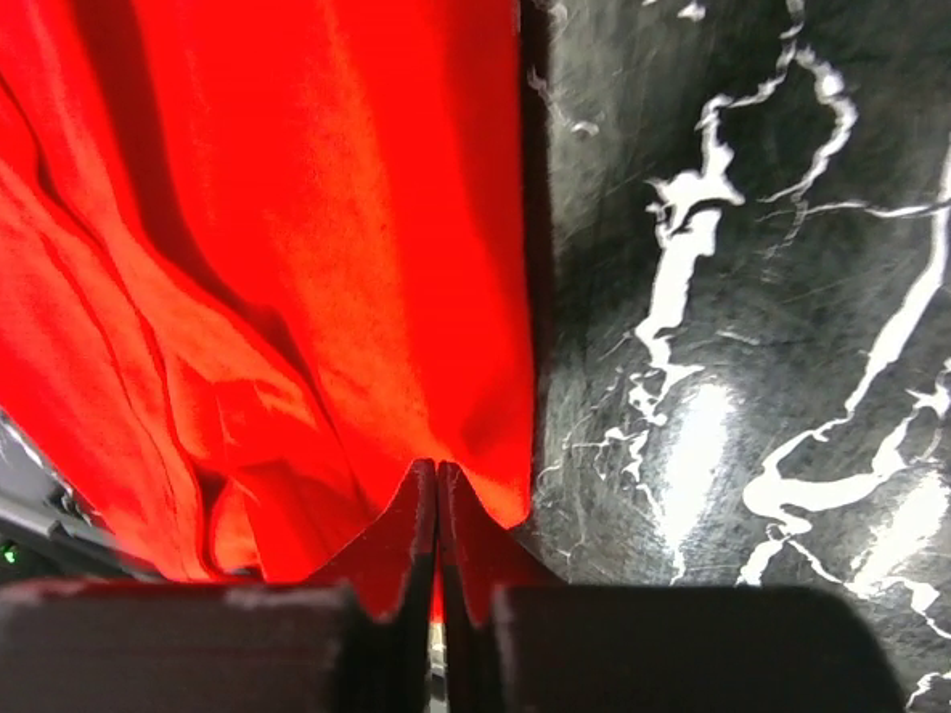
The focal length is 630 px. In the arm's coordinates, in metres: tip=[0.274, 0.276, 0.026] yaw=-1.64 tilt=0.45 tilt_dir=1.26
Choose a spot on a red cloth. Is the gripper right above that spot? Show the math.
Red cloth: pixel (224, 228)
Where the gripper would land: (452, 446)
Offset right in the image: about -0.054 m
Offset up in the image: about 0.047 m
Image right, in the arm's axes = (cos(yaw), sin(yaw)) = (cos(-1.64), sin(-1.64)) = (-0.069, -0.998)
Image up, in the arm's axes = (-sin(yaw), cos(yaw)) = (0.998, -0.069)
Move = offset right * image right + offset up * image up = -0.054 * (-0.069, -0.998) + 0.047 * (0.998, -0.069) = (0.051, 0.051) m
Goal = tip + move = (0.274, 0.276) + (0.051, 0.051) = (0.325, 0.327) m
Length of the move = sqrt(0.051^2 + 0.051^2) = 0.072 m
Lined up (within 0.02 m)? 0.072 >= 0.02, so no
